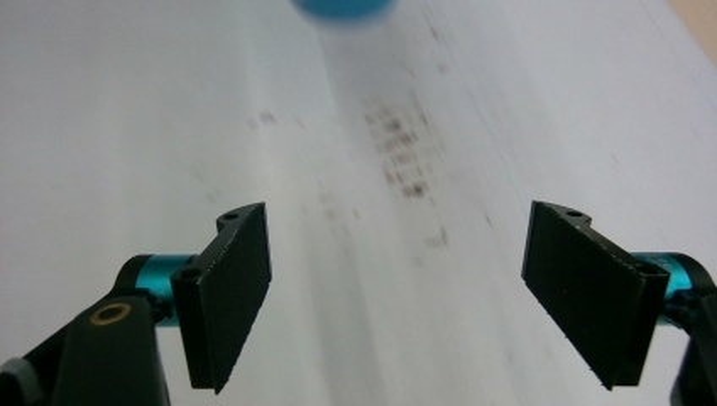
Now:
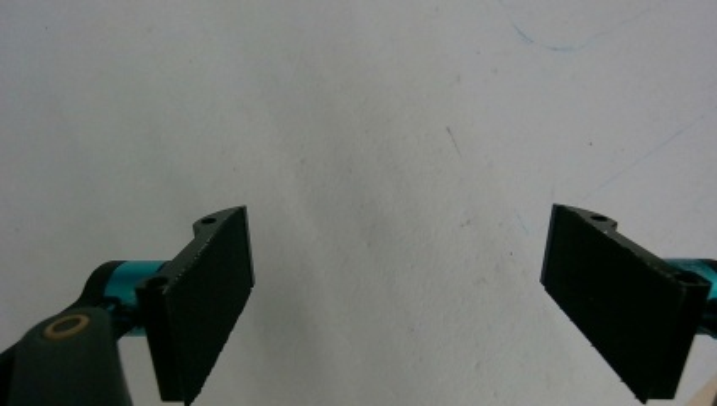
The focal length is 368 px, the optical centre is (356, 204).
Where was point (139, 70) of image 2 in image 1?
hidden
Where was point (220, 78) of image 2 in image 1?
[305, 333]
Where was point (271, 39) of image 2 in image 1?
[350, 303]
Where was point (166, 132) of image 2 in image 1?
[255, 375]
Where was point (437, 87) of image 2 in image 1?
[486, 358]
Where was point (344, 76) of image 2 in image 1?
[404, 341]
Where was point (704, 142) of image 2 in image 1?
out of view
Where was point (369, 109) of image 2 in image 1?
[421, 373]
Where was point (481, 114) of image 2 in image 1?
[526, 389]
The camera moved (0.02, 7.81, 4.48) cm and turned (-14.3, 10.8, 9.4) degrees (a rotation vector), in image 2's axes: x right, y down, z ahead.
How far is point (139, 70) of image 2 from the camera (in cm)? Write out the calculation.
In image 1: hidden, so can't triangulate
Depth ~ 14.5 cm
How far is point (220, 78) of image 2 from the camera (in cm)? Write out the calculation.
In image 1: (305, 333)
Lens distortion: small
With the camera's turn undone = (305, 333) rotated by (14.3, -10.8, -9.4) degrees = (251, 251)
Shift in y = 251 - 78 = 173 px
Pixels from centre = 251 - 204 = 47 px
Depth = (focal length * move down - pixels from centre * move ahead) / shift = (368 * 7.81 - 47 * 4.48) / 173 = (2874.08 - 210.56) / 173 = 2663.52 / 173 = 15.4 cm
